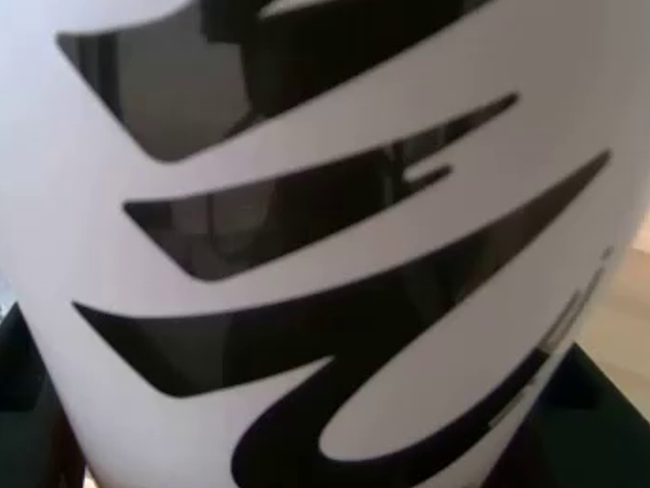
What is the distance between the camera and the spot at 468,439? (in centimetres) Tell me briefly.

7.1 centimeters.

What distance is there between the spot at 439,70 and the spot at 436,481? (in centimetres) Answer in a sentence.

That's roughly 4.9 centimeters.

Estimate, in the real 3D scene, the distance from the spot at 87,89 to the spot at 481,409. (in centimetres) Answer in a sentence.

My estimate is 5.0 centimeters.

Give the depth of the spot at 611,138 relative to the camera. (in centimetres) Tell me briefly.

Looks like 5.4 centimeters.

the depth at the spot at 87,89? (in centimetres) Answer in a sentence.

I'd estimate 4.5 centimeters.

Between the spot at 468,439 and the spot at 470,48, what's the distance? (in centimetres) Answer in a sentence.

The distance is about 4.4 centimeters.

Out of the spot at 470,48 and the spot at 436,481, which one is the farther away? Answer in a sentence.

The spot at 436,481 lies farther out.

Looking at this photo, what's the depth of the spot at 481,409? (in centimetres) Tell me briefly.

6.8 centimeters, roughly.

